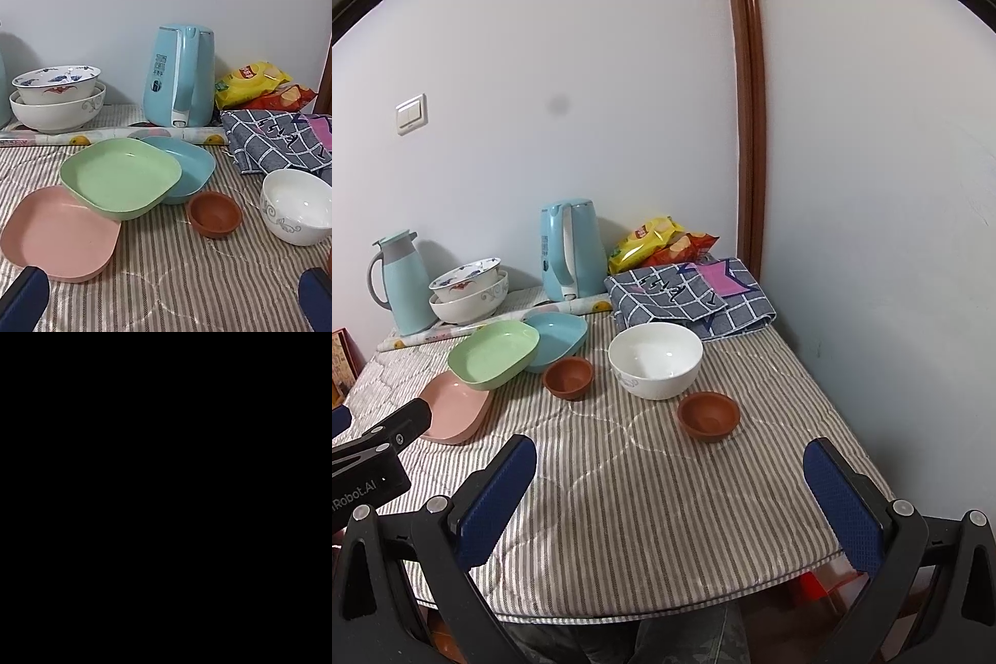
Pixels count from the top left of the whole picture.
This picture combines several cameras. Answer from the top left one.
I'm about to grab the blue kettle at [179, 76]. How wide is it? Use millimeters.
135
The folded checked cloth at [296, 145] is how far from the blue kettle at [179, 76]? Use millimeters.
247
